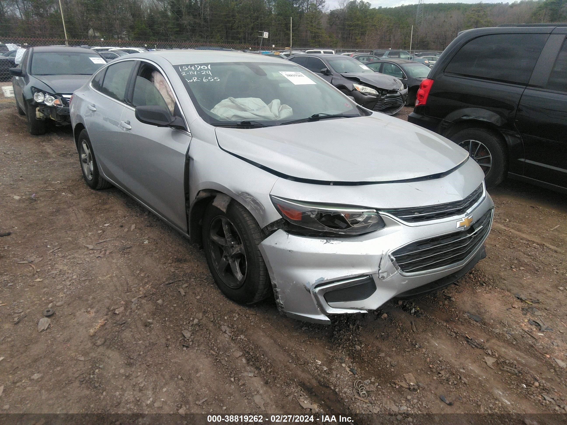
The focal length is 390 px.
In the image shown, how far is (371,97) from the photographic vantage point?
941cm

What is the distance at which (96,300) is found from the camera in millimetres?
2857

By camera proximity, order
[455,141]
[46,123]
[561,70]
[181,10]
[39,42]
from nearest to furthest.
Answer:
[561,70] < [455,141] < [46,123] < [39,42] < [181,10]

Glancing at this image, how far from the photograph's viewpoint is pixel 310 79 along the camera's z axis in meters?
3.84

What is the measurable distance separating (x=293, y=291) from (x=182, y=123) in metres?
1.52

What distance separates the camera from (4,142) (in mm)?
7332

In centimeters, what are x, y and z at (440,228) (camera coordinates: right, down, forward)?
(88, 9, 221)

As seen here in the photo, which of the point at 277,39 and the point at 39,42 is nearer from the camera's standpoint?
the point at 39,42

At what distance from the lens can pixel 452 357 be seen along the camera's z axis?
2.34 m

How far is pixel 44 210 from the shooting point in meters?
4.40

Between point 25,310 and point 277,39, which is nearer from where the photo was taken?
point 25,310

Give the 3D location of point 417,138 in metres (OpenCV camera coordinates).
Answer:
(1.02, -0.56, 2.98)

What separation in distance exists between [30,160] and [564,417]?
718cm

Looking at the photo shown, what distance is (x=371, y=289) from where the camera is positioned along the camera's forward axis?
2152mm

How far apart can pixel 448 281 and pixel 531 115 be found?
2804 mm

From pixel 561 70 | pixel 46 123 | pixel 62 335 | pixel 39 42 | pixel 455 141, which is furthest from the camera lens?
pixel 39 42

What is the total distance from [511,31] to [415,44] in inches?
1726

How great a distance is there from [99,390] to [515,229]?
393 centimetres

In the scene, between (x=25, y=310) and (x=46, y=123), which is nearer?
(x=25, y=310)

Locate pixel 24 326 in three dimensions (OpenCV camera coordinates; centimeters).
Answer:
(-170, 75, 258)

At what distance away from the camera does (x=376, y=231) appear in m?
2.12

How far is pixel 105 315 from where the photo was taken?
270cm

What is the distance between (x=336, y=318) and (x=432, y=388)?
675 millimetres
